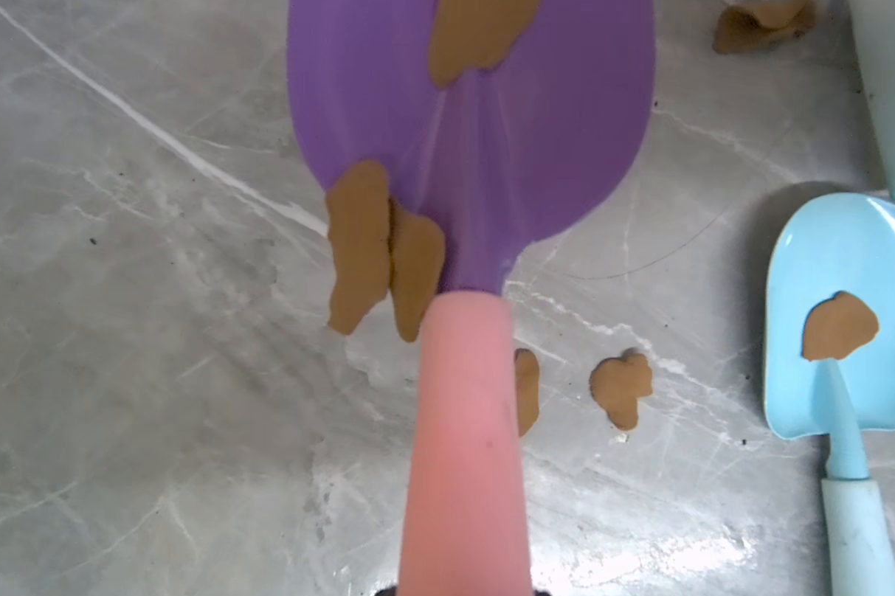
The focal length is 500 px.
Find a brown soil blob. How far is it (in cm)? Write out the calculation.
Location: (843, 324)
Edges: (802, 350), (869, 307)
Span in pixels = sqrt((869 - 802)**2 + (350 - 307)**2) = 80 px
Actual span ~ 2.9 cm
Depth = focal length * actual span / span in pixels = 500 * 2.9 / 80 = 18.1 cm
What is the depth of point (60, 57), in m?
0.19
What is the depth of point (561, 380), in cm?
19.3
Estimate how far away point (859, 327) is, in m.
0.19
